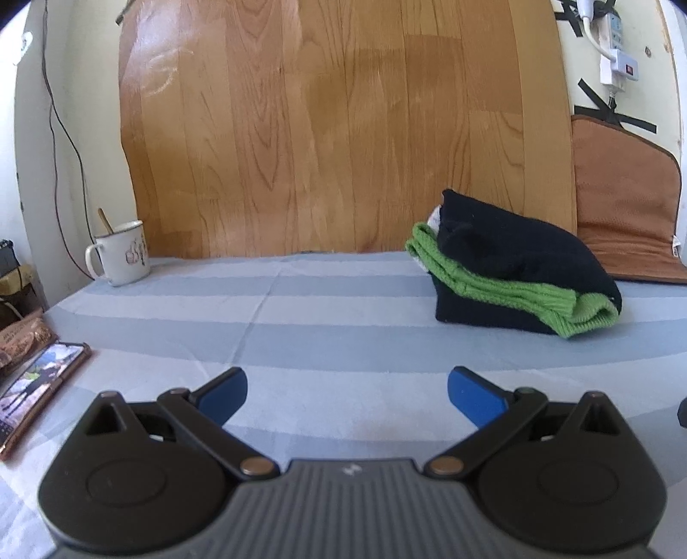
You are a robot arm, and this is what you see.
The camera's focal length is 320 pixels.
The wood-pattern panel seen at (335, 129) is at a depth of 0.408 metres.
As the crow flies, the blue-striped sheet seen at (301, 310) to the wood-pattern panel seen at (335, 129) is 0.268 metres.
The estimated distance from the white enamel mug seen at (120, 254) to the point at (365, 429) is 0.425 metres.
Measured in 3D, the distance from the point at (333, 54) to the point at (293, 103) is 0.094 metres.
The depth at the white enamel mug seen at (120, 254) is 0.379 metres.
